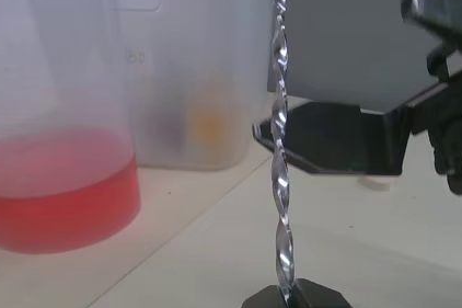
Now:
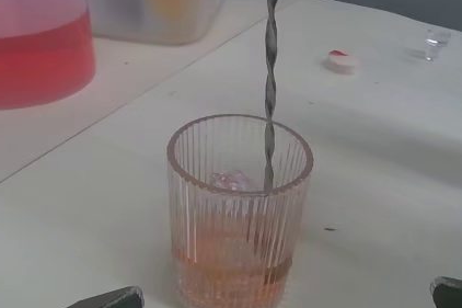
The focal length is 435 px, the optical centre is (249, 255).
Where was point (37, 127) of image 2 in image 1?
[88, 267]
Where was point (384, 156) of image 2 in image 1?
[431, 283]
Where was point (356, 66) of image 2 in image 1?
[390, 183]
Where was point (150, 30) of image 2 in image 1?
[192, 158]
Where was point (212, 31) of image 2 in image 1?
[250, 150]
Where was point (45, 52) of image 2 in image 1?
[96, 199]
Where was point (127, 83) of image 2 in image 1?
[171, 214]
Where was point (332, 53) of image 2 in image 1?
hidden
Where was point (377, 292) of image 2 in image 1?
out of view
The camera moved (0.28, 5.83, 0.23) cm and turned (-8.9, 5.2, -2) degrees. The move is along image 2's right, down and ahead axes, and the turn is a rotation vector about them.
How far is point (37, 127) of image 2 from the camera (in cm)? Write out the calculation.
In image 1: (88, 267)
Lens distortion: small
Corrected for the turn = (88, 267) rotated by (8.9, -5.2, 2) degrees = (41, 192)
Parallax in y = 192 - 127 = 65 px
Pixels from centre = 192 - 255 = -63 px
Depth = (focal length * move down - pixels from centre * move ahead) / parallax = (435 * 5.83 - (-63) * 0.23) / 65 = (2536.05 - (-14.49)) / 65 = 2550.54 / 65 = 39.2 cm
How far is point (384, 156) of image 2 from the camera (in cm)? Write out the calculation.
In image 1: (431, 283)
Lens distortion: small
Corrected for the turn = (431, 283) rotated by (8.9, -5.2, 2) degrees = (386, 221)
Parallax in y = 221 - 156 = 65 px
Pixels from centre = 221 - 255 = -34 px
Depth = (focal length * move down - pixels from centre * move ahead) / parallax = (435 * 5.83 - (-34) * 0.23) / 65 = (2536.05 - (-7.82)) / 65 = 2543.87 / 65 = 39.1 cm
